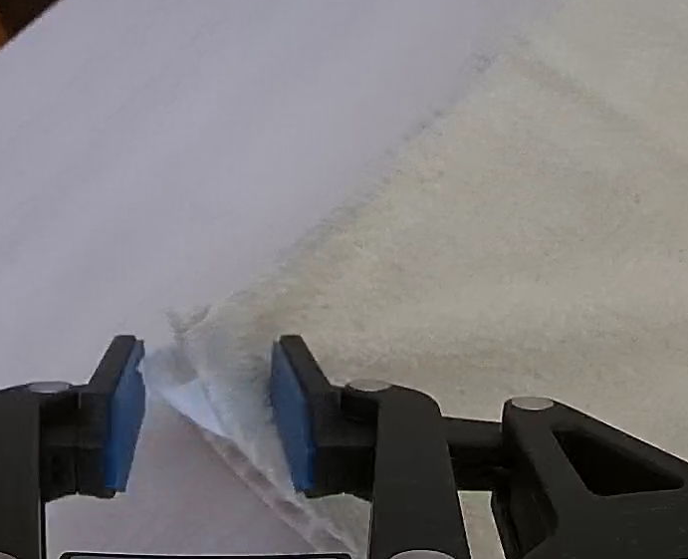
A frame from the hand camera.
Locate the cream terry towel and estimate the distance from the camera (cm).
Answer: (649, 193), 20.4 centimeters
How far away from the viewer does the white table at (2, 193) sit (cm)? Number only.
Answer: 22.0
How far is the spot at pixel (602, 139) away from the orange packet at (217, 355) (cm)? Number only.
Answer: orange packet not found
